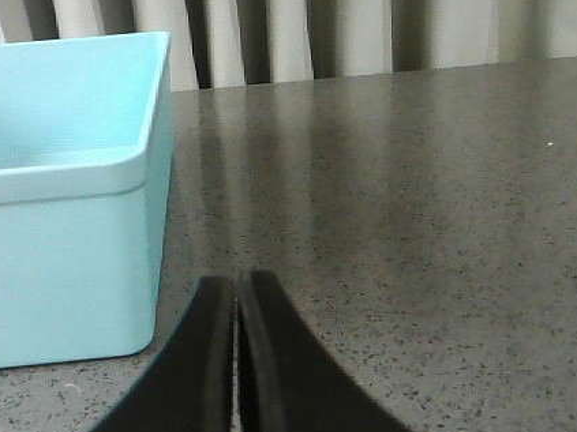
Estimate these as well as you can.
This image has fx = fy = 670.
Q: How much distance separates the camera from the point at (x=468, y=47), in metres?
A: approximately 0.77 metres
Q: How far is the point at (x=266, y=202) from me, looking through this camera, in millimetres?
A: approximately 471 millimetres
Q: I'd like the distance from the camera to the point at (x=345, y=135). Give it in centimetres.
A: approximately 59 centimetres
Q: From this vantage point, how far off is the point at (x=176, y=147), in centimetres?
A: approximately 59 centimetres
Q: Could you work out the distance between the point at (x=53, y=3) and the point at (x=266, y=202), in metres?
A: approximately 0.42 metres
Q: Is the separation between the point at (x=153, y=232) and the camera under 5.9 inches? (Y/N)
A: N
